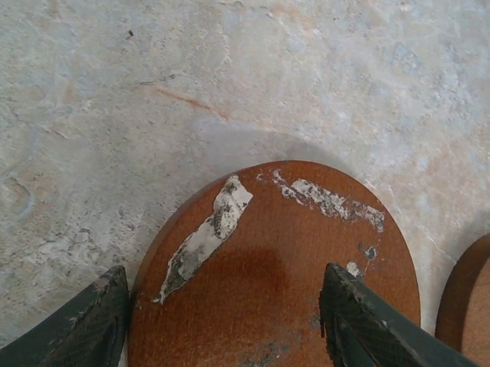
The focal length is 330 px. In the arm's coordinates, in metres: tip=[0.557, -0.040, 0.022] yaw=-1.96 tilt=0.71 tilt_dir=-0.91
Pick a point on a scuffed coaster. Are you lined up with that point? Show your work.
Scuffed coaster: at (281, 269)
Where the gripper would land if lowered vertically: (224, 282)
Gap right in the image ~ 0.019 m
Gap up in the image ~ 0.003 m
Image right, in the arm's axes = (cos(yaw), sin(yaw)) = (cos(-1.96), sin(-1.96)) = (-0.379, -0.925)
Image up, in the arm's axes = (-sin(yaw), cos(yaw)) = (0.925, -0.379)
Move = gap right * image right + gap up * image up = 0.019 * (-0.379, -0.925) + 0.003 * (0.925, -0.379) = (-0.004, -0.019) m
Goal = tip + move = (0.557, -0.040) + (-0.004, -0.019) = (0.553, -0.059) m
Length of the move = sqrt((-0.004)**2 + (-0.019)**2) = 0.019 m
Lined up (within 0.02 m)? 0.019 < 0.02, so yes
